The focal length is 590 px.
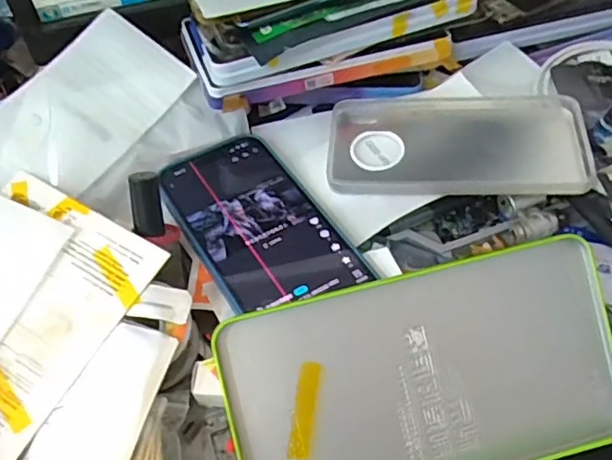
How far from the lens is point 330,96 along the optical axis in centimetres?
44.7

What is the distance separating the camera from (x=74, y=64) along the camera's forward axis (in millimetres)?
405

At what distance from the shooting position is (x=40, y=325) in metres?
0.320

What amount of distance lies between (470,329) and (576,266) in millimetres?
64

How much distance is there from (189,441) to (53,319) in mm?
98

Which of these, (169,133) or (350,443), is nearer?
(350,443)

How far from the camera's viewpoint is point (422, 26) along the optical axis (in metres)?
0.399

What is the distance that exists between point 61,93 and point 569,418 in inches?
14.43

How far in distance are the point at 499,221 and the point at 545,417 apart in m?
0.132

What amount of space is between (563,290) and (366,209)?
0.410 feet

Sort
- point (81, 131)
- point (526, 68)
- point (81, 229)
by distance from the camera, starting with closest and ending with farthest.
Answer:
point (81, 229)
point (81, 131)
point (526, 68)

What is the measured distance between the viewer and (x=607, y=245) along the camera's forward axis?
0.373 meters

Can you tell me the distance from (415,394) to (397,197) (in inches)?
5.21

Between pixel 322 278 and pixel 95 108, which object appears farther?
pixel 95 108

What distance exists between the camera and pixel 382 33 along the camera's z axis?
0.392 meters

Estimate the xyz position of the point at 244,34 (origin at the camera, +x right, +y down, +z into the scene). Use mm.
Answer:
(-41, -129, 391)

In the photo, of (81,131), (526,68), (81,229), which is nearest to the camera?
(81,229)

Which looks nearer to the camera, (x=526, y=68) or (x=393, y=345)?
(x=393, y=345)

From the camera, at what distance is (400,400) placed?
11.40 inches

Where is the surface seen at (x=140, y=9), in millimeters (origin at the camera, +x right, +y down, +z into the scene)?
(-121, -160, 433)

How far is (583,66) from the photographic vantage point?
440 millimetres

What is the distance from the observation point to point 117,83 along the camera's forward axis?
16.06 inches

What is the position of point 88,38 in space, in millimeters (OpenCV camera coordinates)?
(-150, -132, 410)
